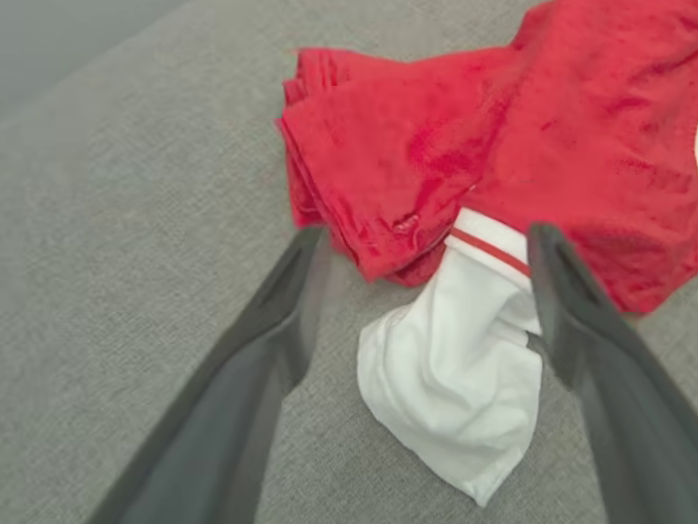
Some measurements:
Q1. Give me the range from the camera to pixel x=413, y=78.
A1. 9.3 in

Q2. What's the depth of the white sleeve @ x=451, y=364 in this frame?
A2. 7.4 in

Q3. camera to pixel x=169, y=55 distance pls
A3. 12.8 in

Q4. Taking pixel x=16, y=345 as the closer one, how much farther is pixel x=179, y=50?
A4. 2.6 in

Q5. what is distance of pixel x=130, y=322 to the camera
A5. 9.8 in

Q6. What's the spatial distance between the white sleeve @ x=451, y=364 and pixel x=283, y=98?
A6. 7.2 in

